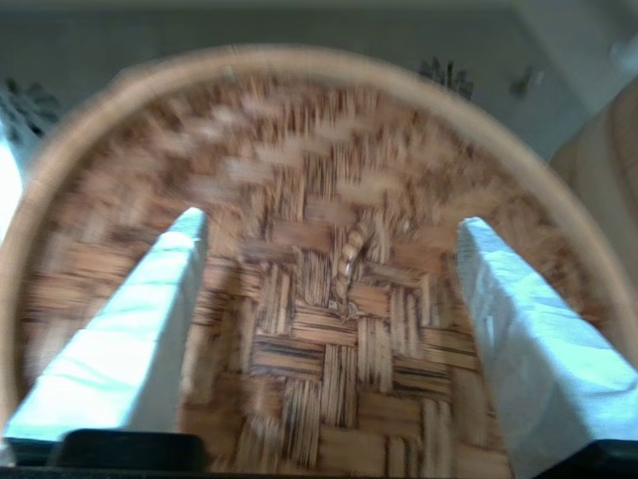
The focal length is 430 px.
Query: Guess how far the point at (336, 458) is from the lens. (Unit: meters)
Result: 0.14m
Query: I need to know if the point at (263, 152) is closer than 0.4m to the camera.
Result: Yes
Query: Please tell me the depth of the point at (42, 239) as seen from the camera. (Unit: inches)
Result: 6in
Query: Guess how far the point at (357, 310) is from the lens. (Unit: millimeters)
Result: 168mm
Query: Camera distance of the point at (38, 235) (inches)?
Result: 6in
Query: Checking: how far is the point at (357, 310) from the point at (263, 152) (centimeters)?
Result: 9cm
